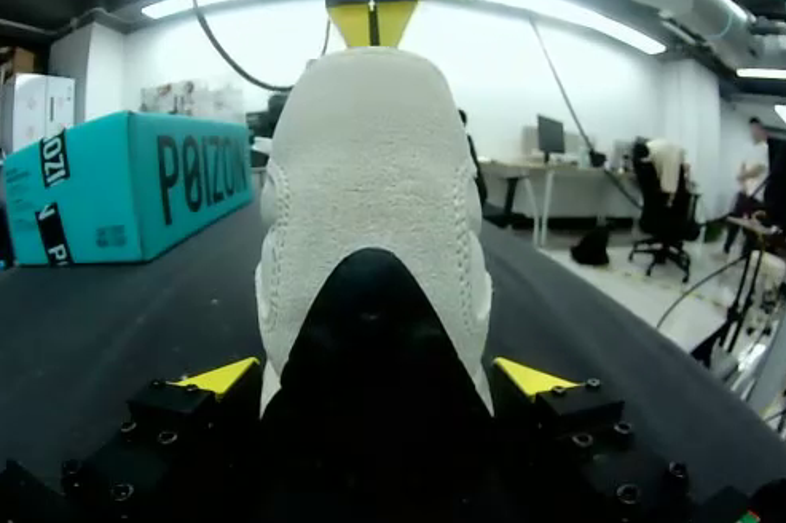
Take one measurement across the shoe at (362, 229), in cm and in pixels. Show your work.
True span: about 5.0 cm
Edges: (267, 231), (478, 228)
Apparent span = sqrt((478 - 267)^2 + (231 - 228)^2) = 211 px
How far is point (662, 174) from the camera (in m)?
2.180
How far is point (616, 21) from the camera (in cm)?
234.6
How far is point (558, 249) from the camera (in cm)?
271.6
